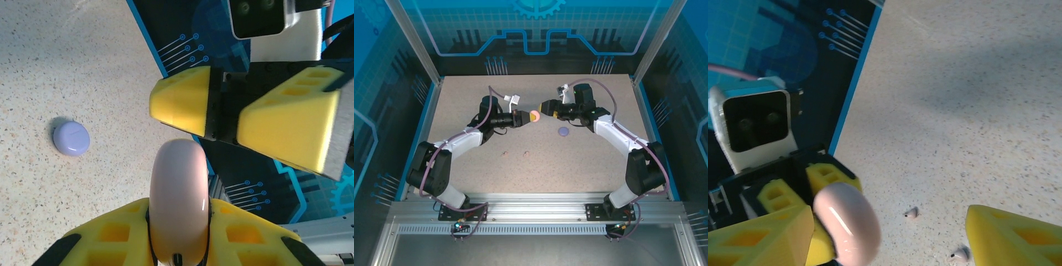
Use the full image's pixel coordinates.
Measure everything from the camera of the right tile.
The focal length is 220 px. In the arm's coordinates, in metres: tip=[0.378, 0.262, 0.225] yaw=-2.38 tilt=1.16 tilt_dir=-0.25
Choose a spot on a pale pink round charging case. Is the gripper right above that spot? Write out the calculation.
Pale pink round charging case: pixel (847, 222)
Spot straight below the gripper: (1054, 224)
Gap right in the image ~ -0.028 m
Gap up in the image ~ -0.001 m
Image right, in the arm's axes = (cos(yaw), sin(yaw)) = (cos(-2.38), sin(-2.38)) = (-0.724, -0.690)
Image up, in the arm's axes = (-sin(yaw), cos(yaw)) = (0.690, -0.724)
Move = gap right * image right + gap up * image up = -0.028 * (-0.724, -0.690) + (-0.001) * (0.690, -0.724) = (0.020, 0.020) m
New position = tip + move = (0.378, 0.262) + (0.020, 0.020) = (0.398, 0.282) m
Length of the move = sqrt(0.020**2 + 0.020**2) = 0.028 m
Lined up (within 0.02 m)? 0.028 >= 0.02, so no
